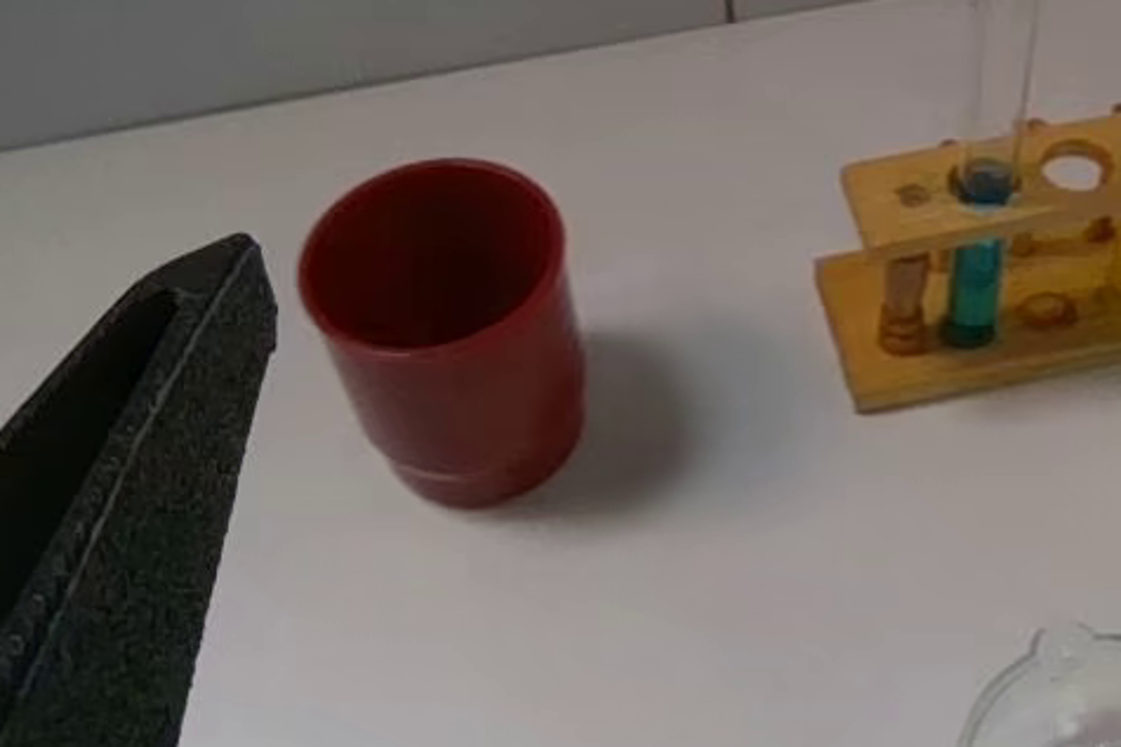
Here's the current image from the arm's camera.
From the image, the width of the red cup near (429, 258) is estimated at 0.073 m.
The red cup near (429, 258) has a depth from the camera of 0.511 m.
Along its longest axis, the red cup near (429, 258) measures 0.111 m.
